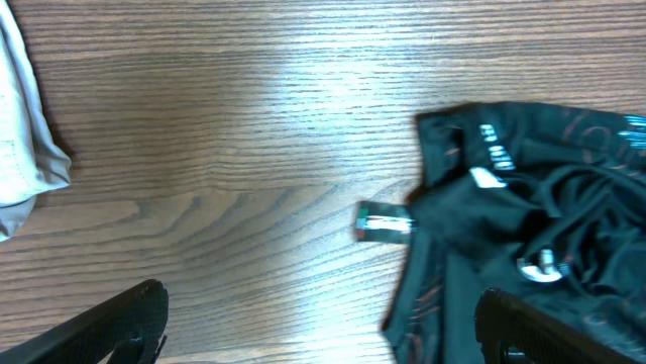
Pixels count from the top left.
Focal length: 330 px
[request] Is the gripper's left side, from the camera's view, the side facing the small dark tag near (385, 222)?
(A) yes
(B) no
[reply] B
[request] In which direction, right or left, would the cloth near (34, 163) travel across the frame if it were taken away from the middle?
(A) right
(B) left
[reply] B
